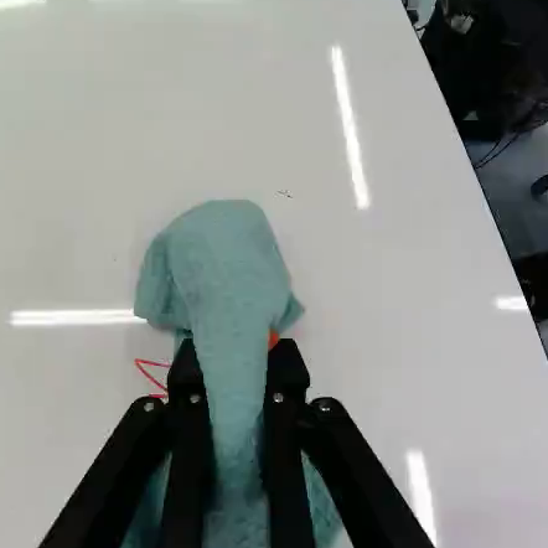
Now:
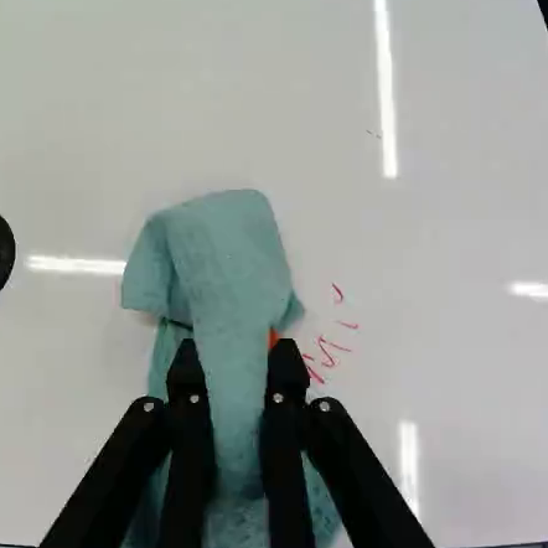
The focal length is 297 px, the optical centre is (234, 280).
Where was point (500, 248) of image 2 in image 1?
[407, 284]
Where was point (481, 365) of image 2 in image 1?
[398, 398]
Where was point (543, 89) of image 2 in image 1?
[438, 137]
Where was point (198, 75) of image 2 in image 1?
[127, 155]
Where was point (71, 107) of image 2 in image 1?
[12, 192]
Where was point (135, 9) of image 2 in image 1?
[71, 102]
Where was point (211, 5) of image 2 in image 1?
[138, 94]
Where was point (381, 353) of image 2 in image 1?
hidden
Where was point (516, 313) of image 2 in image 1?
[427, 344]
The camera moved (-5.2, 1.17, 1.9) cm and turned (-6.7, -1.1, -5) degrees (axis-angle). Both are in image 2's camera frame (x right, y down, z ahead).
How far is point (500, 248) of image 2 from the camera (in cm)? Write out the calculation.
Same point in image 1: (407, 284)
Lens distortion: small
With the camera's turn undone = (407, 284) rotated by (6.7, 1.1, 5) degrees = (416, 265)
Shift in x = 416 − 500 = -84 px
Pixels from centre = 416 − 234 = 182 px
Depth = (focal length × move right − pixels from centre × move ahead) ÷ shift = (297 × (-5.2) − 182 × 1.9) ÷ (-84) = (-1544.4 − 345.8) ÷ (-84) = -1890.2 ÷ (-84) = 22.5 cm
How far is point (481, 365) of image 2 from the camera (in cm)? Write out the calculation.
Same point in image 1: (398, 398)
Lens distortion: small
With the camera's turn undone = (398, 398) rotated by (6.7, 1.1, 5) degrees = (389, 374)
Shift in x = 389 − 481 = -92 px
Pixels from centre = 389 − 234 = 155 px
Depth = (focal length × move right − pixels from centre × move ahead) ÷ shift = (297 × (-5.2) − 155 × 1.9) ÷ (-92) = (-1544.4 − 294.5) ÷ (-92) = -1838.9 ÷ (-92) = 20.0 cm
